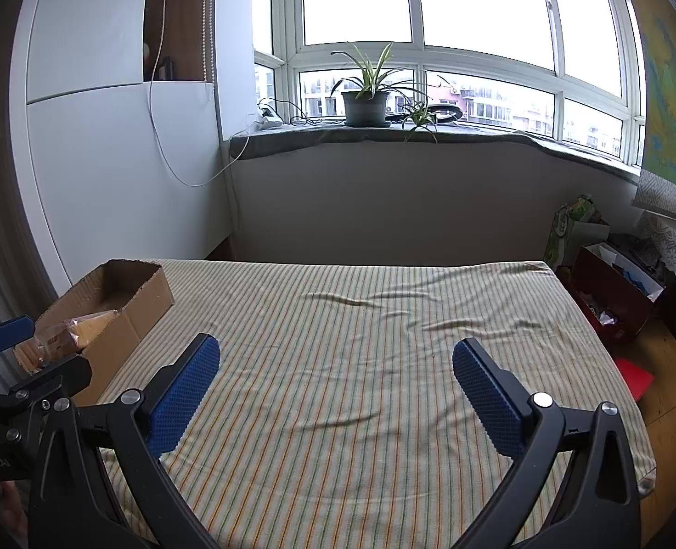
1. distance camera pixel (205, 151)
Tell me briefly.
Relative to the camera, pixel (205, 151) sits at a depth of 70.8 cm.
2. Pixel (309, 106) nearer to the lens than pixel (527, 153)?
no
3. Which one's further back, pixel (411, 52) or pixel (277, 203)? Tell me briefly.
Between pixel (277, 203) and pixel (411, 52), the one that lies farther from the camera is pixel (411, 52).
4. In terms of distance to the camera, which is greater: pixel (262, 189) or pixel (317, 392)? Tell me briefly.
Between pixel (262, 189) and pixel (317, 392), the object deeper in the scene is pixel (262, 189).
